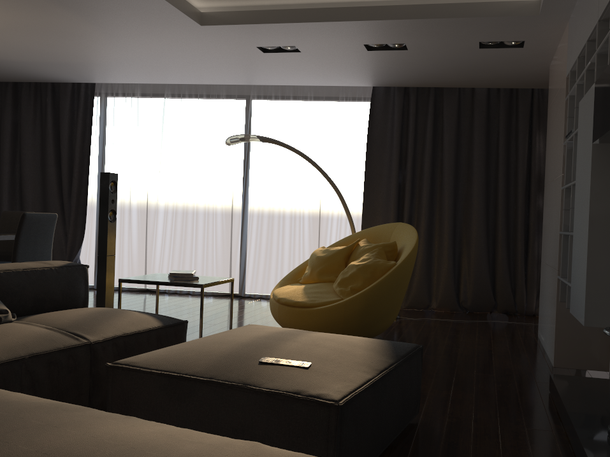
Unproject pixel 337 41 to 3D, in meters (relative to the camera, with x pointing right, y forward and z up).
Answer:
(0.27, 4.69, 1.57)

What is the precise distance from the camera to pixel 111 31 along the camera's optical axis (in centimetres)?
490

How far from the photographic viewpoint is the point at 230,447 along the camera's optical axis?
1487mm

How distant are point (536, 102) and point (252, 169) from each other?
11.2 ft

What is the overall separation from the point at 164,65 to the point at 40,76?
1.80 meters

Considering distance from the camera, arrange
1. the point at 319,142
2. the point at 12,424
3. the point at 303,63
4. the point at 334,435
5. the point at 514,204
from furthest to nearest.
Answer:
the point at 319,142
the point at 514,204
the point at 303,63
the point at 334,435
the point at 12,424

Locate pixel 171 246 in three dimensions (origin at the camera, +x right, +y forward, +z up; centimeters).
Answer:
(-166, 726, -22)

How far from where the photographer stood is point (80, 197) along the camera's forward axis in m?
7.35

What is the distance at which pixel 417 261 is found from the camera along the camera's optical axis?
625cm

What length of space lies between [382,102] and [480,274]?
2232mm

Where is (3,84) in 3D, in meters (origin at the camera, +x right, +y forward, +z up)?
(-3.70, 7.44, 1.79)

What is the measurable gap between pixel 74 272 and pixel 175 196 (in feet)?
12.0

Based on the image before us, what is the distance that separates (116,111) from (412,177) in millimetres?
3806

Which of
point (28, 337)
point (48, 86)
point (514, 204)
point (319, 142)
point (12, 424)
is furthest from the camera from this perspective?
point (48, 86)

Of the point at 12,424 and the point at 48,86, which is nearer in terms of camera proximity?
the point at 12,424

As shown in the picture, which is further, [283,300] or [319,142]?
[319,142]

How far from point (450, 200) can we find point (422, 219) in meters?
0.38

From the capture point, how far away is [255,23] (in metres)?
4.44

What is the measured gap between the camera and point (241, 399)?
207 cm

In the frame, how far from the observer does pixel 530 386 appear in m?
3.41

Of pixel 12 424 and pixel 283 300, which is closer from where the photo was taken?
pixel 12 424

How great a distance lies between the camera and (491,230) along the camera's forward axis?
616cm

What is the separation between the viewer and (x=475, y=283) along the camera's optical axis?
613 cm
